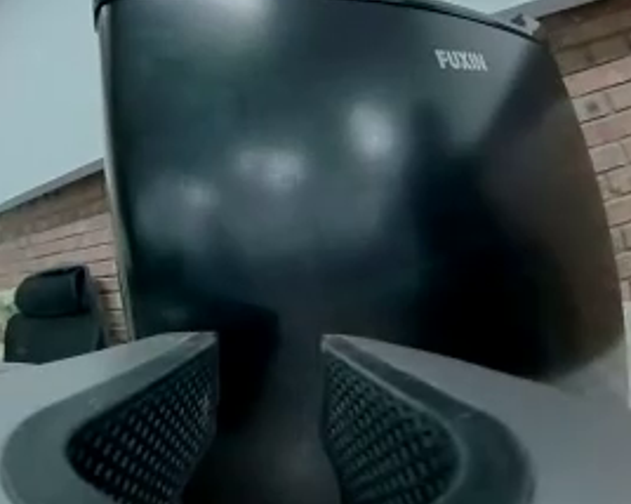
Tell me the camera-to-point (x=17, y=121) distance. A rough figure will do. 113 cm
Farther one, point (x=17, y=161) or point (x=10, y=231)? point (x=10, y=231)
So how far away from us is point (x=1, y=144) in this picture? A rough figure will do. 119 cm
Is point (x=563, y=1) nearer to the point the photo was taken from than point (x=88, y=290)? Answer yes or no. yes
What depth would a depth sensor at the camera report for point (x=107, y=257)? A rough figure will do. 117 cm
